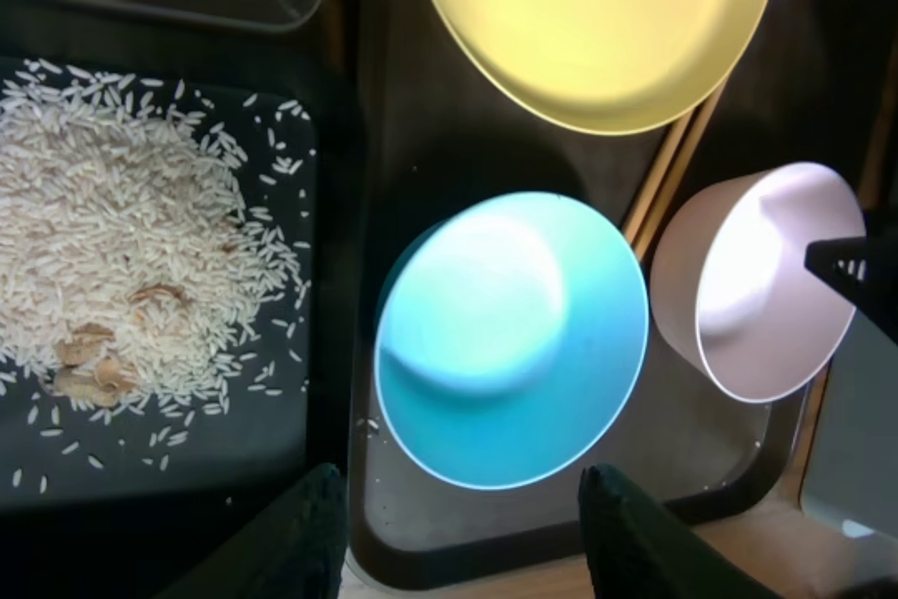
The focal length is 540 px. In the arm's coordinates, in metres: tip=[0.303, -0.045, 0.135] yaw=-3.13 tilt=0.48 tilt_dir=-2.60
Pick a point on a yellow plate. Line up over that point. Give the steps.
Yellow plate: at (609, 65)
Going straight down, the gripper lands at: (320, 316)
Gap right in the image ~ 0.134 m
Gap up in the image ~ 0.105 m
Image right, in the arm's axes = (cos(yaw), sin(yaw)) = (cos(-3.13), sin(-3.13)) = (-1.000, -0.012)
Image up, in the arm's axes = (-sin(yaw), cos(yaw)) = (0.012, -1.000)
Move = gap right * image right + gap up * image up = 0.134 * (-1.000, -0.012) + 0.105 * (0.012, -1.000) = (-0.133, -0.107) m
Target = tip + move = (0.303, -0.045) + (-0.133, -0.107) = (0.170, -0.152) m
Distance to move = sqrt((-0.133)**2 + (-0.107)**2) = 0.171 m
Lined up already (within 0.02 m)? 0.171 >= 0.02, so no
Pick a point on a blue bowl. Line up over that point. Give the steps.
Blue bowl: at (513, 340)
Going straight down, the gripper lands at: (320, 316)
Gap right in the image ~ 0.090 m
Gap up in the image ~ -0.021 m
Image right, in the arm's axes = (cos(yaw), sin(yaw)) = (cos(-3.13), sin(-3.13)) = (-1.000, -0.012)
Image up, in the arm's axes = (-sin(yaw), cos(yaw)) = (0.012, -1.000)
Move = gap right * image right + gap up * image up = 0.090 * (-1.000, -0.012) + (-0.021) * (0.012, -1.000) = (-0.090, 0.020) m
Target = tip + move = (0.303, -0.045) + (-0.090, 0.020) = (0.213, -0.025) m
Distance to move = sqrt((-0.090)**2 + 0.020**2) = 0.092 m
Lined up already (within 0.02 m)? 0.092 >= 0.02, so no
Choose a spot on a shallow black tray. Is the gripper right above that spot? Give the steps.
Shallow black tray: at (92, 548)
Going straight down, the gripper lands at: (320, 316)
Gap right in the image ~ -0.089 m
Gap up in the image ~ -0.083 m
Image right, in the arm's axes = (cos(yaw), sin(yaw)) = (cos(-3.13), sin(-3.13)) = (-1.000, -0.012)
Image up, in the arm's axes = (-sin(yaw), cos(yaw)) = (0.012, -1.000)
Move = gap right * image right + gap up * image up = -0.089 * (-1.000, -0.012) + (-0.083) * (0.012, -1.000) = (0.088, 0.084) m
Target = tip + move = (0.303, -0.045) + (0.088, 0.084) = (0.391, 0.039) m
Distance to move = sqrt(0.088**2 + 0.084**2) = 0.122 m
Lined up (within 0.02 m)? 0.122 >= 0.02, so no
